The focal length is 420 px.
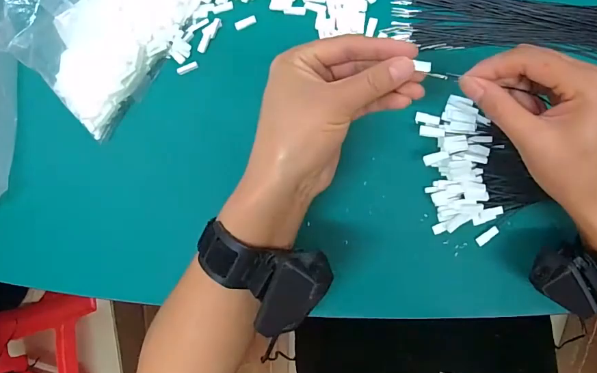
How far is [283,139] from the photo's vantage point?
0.825ft

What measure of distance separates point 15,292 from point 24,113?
0.79 metres

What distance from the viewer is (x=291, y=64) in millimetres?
259

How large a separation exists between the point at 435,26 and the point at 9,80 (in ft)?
1.59

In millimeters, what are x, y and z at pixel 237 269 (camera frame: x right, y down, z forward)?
(-41, 54, 269)

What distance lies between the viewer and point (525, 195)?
0.982 ft

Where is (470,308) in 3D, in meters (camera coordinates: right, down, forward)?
(0.138, 0.099, 0.311)

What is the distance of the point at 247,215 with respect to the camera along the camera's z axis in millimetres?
259

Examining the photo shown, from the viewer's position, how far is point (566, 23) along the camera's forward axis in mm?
306

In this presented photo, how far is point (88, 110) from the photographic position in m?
0.36

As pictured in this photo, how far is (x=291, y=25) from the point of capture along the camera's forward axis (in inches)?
14.11

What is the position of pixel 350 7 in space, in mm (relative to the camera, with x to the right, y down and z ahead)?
(42, -159, 348)

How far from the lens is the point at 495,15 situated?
32.0 centimetres

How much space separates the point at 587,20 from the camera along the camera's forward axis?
0.990ft

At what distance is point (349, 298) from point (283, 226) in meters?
0.10
